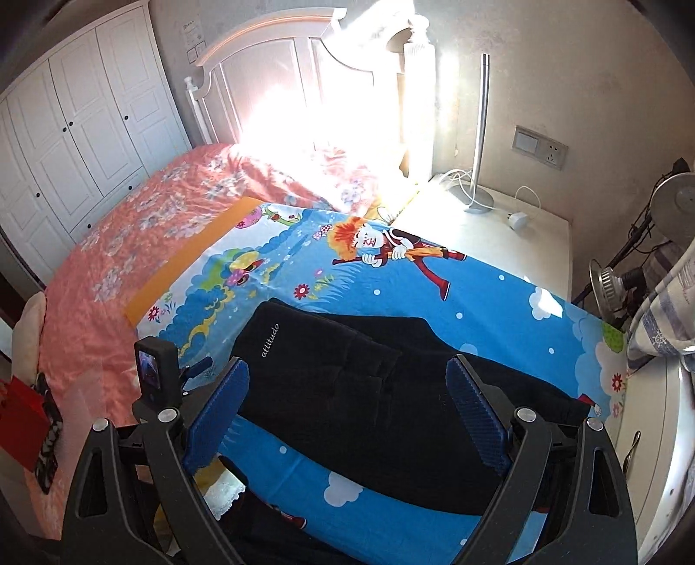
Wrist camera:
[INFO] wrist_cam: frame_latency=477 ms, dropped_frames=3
Of the pink floral cover at <130, 244> and the point at <384, 406>, which is a longer way from the camera?
the pink floral cover at <130, 244>
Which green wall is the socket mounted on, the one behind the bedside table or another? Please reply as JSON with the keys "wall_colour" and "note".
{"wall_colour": "greyish beige", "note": "The wall is not green; the socket is on the greyish-beige wall behind the bedside table."}
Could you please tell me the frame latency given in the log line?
The frame latency is 477 ms.
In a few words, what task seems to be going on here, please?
Folding a black garment on a bed.
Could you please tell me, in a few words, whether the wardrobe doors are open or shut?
They are shut.
Quick one: depth of the point at <531, 360> in cm?
39.0 cm
i need the depth for the white nightstand at <513, 235>
I need it in cm.
62.2 cm
Tell me the depth offset from the point at <381, 445> to the point at <318, 231>. I need it in cm.
33.2 cm
